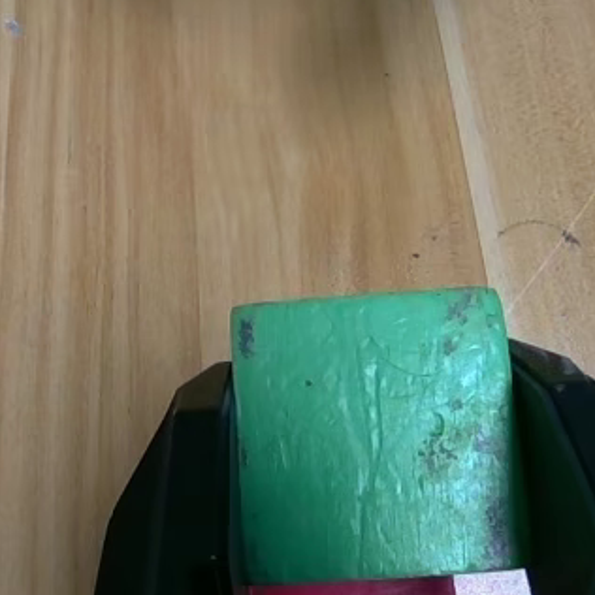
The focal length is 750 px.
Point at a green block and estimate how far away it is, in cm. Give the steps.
Location: (373, 396)
Edges: (364, 295), (385, 577)
Size in the image = sqrt((385 - 364)**2 + (577 - 295)**2) = 283 px
Physical size ~ 4.0 cm
Depth = focal length * physical size / size in the image = 750 * 4.0 / 283 = 10.6 cm
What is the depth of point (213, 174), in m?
0.220
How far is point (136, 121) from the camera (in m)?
0.227
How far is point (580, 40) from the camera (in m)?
0.230
